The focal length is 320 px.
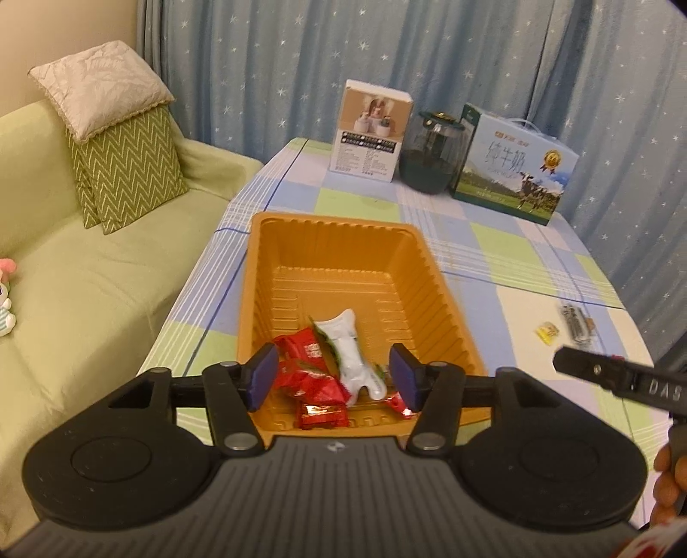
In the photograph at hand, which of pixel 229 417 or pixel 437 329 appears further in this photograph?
pixel 437 329

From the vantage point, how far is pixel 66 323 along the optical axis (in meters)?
0.600

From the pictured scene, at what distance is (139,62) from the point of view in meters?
0.818

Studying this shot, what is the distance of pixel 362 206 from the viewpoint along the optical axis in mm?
557

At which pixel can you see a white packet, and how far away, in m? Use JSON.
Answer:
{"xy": [350, 343], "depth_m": 0.308}

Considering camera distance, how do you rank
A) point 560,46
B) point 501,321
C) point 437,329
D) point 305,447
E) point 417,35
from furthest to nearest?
point 417,35
point 560,46
point 501,321
point 437,329
point 305,447

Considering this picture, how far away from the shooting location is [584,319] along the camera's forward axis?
0.406 metres

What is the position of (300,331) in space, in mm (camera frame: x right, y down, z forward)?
(-35, 59, 313)

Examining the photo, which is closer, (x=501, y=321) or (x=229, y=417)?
(x=229, y=417)

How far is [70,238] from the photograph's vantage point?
808 mm

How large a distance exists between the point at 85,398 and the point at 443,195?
3.223ft

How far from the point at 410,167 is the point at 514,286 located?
0.321m

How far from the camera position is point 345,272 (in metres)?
0.421

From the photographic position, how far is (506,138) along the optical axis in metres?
0.558

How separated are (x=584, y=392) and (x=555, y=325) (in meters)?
0.124

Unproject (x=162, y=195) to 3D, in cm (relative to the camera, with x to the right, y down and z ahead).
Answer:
(-61.4, -27.2, 100.2)

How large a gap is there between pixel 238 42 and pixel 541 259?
1169mm

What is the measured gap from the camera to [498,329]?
1.280 ft

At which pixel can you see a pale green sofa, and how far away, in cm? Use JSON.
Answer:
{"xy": [86, 279], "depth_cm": 71.3}
